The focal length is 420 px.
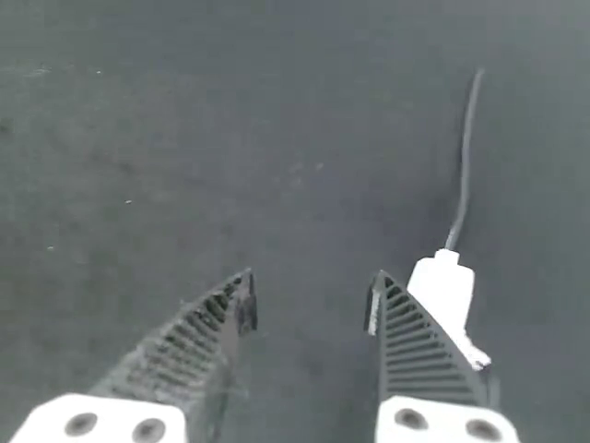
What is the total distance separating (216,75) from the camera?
24.5 cm

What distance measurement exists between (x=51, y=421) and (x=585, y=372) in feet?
0.970

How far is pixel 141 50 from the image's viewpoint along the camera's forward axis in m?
0.241

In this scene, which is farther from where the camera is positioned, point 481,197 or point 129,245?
point 481,197

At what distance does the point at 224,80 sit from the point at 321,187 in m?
0.084

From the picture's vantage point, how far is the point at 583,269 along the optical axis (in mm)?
263

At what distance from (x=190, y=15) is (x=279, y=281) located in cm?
16.4

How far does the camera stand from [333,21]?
0.843ft

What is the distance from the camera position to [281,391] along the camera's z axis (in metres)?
0.235

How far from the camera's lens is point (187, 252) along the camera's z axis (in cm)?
23.6

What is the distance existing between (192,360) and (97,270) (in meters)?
0.161

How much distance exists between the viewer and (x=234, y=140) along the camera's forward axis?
0.243 meters

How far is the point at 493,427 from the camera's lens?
0.239 feet

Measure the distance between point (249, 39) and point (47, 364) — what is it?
8.34 inches

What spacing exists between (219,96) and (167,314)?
0.127 m

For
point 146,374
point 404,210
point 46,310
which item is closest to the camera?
point 146,374

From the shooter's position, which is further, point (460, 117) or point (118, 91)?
point (460, 117)

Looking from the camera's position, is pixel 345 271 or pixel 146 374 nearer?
pixel 146 374

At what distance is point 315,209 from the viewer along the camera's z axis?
0.247 meters

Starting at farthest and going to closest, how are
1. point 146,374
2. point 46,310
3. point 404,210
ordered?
point 404,210, point 46,310, point 146,374

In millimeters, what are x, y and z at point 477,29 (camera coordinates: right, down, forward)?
(120, -119, 269)

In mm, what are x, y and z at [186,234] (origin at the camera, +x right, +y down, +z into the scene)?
(-58, 11, 236)

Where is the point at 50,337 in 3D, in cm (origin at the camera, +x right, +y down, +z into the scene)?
(-12.7, 6.4, 22.2)
